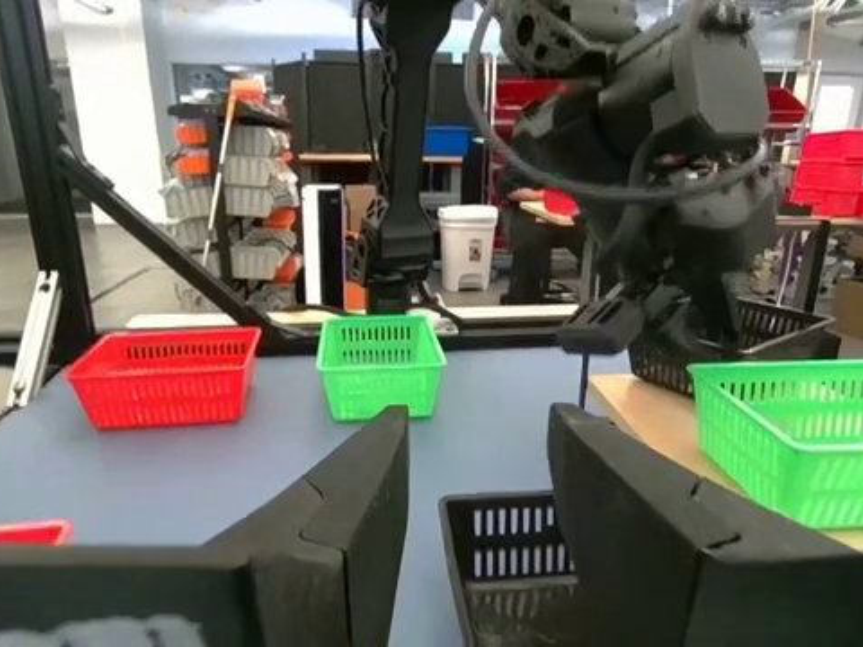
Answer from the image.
- Sorting the image centre and the black basket at pixel <660, 360> by x ascending, which comes first, the centre or the object?
= the centre
- If this image were displayed mirrored, would the part of the black basket at pixel <660, 360> show up on the left or right half?
= left
